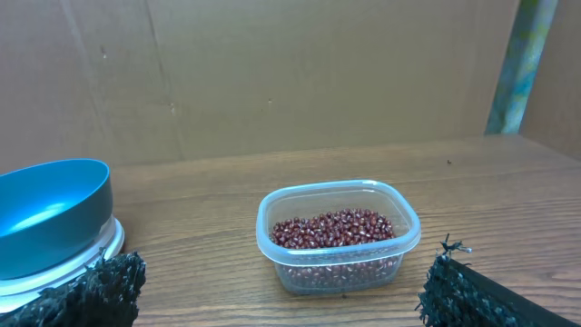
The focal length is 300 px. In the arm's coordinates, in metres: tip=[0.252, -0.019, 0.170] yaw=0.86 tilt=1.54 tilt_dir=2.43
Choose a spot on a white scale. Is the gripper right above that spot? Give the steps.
White scale: at (19, 289)
Where the gripper would land: below the picture
Offset right in the picture ≈ -0.275 m
Offset up in the picture ≈ 0.130 m
Picture right, in the arm's axes = (cos(yaw), sin(yaw)) = (cos(0.86), sin(0.86)) = (0.652, 0.758)
Picture up, in the arm's axes = (-sin(yaw), cos(yaw)) = (-0.758, 0.652)
Move = offset right × picture right + offset up × picture up = -0.275 × (0.652, 0.758) + 0.130 × (-0.758, 0.652) = (-0.278, -0.124) m
Goal = tip + move = (0.252, -0.019) + (-0.278, -0.124) = (-0.026, -0.143) m
Distance to move = √((-0.278)² + (-0.124)²) = 0.304 m
Lined up (within 0.02 m)? 0.304 ≥ 0.02, so no
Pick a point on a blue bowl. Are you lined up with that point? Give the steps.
Blue bowl: at (55, 193)
Where the gripper would land: below the picture
Offset right in the picture ≈ -0.321 m
Offset up in the picture ≈ 0.258 m
Picture right, in the arm's axes = (cos(yaw), sin(yaw)) = (cos(0.86), sin(0.86)) = (0.652, 0.758)
Picture up, in the arm's axes = (-sin(yaw), cos(yaw)) = (-0.758, 0.652)
Move = offset right × picture right + offset up × picture up = -0.321 × (0.652, 0.758) + 0.258 × (-0.758, 0.652) = (-0.405, -0.075) m
Goal = tip + move = (0.252, -0.019) + (-0.405, -0.075) = (-0.153, -0.094) m
Distance to move = √((-0.405)² + (-0.075)²) = 0.412 m
Lined up (within 0.02 m)? 0.412 ≥ 0.02, so no
